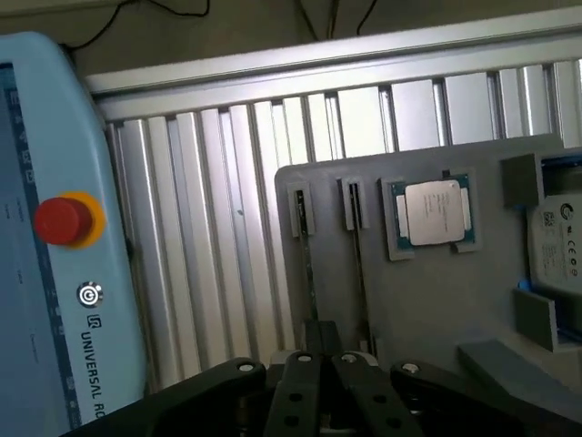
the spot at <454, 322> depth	0.258m
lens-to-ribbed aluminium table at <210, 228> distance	0.268m
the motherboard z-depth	Not visible
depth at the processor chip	0.242m
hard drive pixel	<556, 245>
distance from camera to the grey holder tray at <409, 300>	0.258m
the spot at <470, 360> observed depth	0.240m
